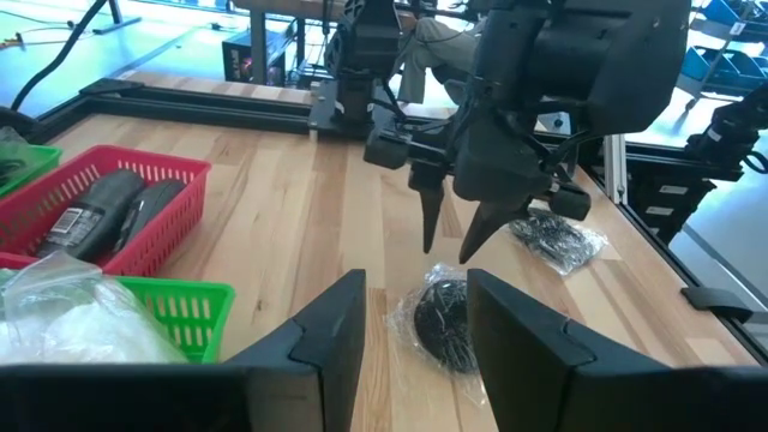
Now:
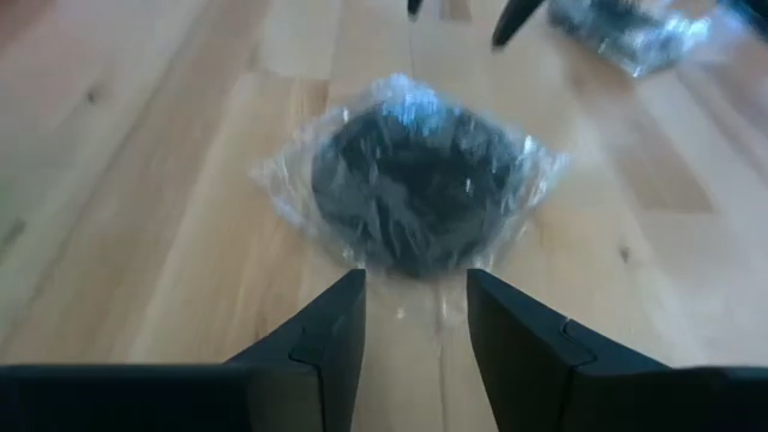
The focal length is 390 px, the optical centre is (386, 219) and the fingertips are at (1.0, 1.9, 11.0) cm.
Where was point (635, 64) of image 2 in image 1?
[562, 264]
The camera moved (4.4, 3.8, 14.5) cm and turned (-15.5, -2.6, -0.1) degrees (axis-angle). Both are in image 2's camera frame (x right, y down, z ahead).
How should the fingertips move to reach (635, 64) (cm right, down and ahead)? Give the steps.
In image 1: (562, 264)
Lens distortion: small
Without the rotation = (562, 264) rotated by (15.5, 2.6, 0.1) degrees = (585, 158)
Shift in y = 158 - 64 = 94 px
Pixels from centre = 158 - 219 = -61 px
Depth = (focal length * move down - pixels from centre * move ahead) / shift = (390 * 3.8 - (-61) * 14.5) / 94 = (1482 - (-884.5)) / 94 = 2366.5 / 94 = 25.2 cm
Right of the camera ~ 16.4 cm
Down from the camera ~ -10.1 cm
Offset = (right, down, depth) - fingertips = (16.4, -10.1, 25.2) - (1.0, 1.9, 11.0) = (15.4, -12.0, 14.2) cm
Between the fingers? no
